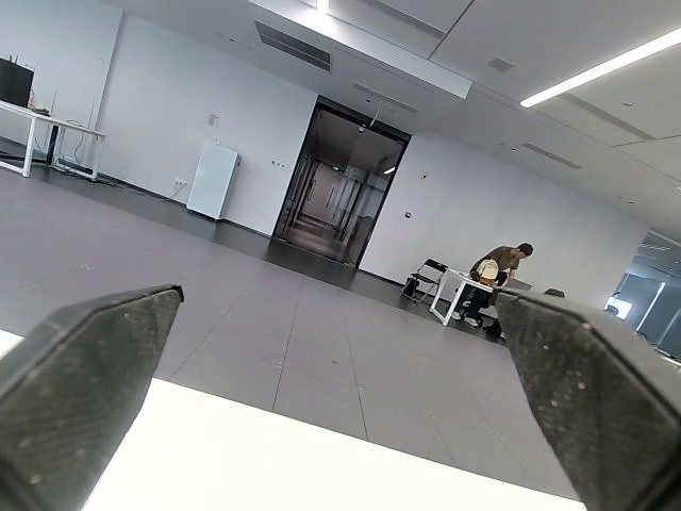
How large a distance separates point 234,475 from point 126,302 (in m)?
0.31

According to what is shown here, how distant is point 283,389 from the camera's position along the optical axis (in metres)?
1.75

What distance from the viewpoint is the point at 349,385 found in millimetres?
2027

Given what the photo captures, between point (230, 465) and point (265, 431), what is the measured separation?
0.198ft

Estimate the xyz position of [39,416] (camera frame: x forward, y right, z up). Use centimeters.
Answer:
(4.8, -4.5, -2.1)

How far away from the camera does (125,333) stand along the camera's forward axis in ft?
0.23

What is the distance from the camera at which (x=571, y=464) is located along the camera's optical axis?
64 mm

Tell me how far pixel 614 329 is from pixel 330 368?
216.4cm

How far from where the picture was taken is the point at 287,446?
14.45 inches

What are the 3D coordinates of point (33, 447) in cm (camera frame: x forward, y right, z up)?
(4.7, -4.5, -2.6)

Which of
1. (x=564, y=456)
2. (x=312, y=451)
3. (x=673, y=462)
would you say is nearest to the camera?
(x=673, y=462)

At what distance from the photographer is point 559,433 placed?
0.220ft

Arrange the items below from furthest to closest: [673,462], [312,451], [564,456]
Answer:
1. [312,451]
2. [564,456]
3. [673,462]

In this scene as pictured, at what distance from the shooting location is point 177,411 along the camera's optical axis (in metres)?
0.35

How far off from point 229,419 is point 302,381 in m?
1.58

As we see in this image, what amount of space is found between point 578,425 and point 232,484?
325mm

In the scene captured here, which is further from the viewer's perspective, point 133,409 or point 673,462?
point 133,409

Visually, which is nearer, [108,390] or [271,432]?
[108,390]

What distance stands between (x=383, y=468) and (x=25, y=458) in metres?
0.41

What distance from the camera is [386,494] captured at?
0.35 metres

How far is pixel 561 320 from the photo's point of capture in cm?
6.6

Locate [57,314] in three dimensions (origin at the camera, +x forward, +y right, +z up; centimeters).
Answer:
(5.9, -5.1, -0.7)

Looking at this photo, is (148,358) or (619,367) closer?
(619,367)
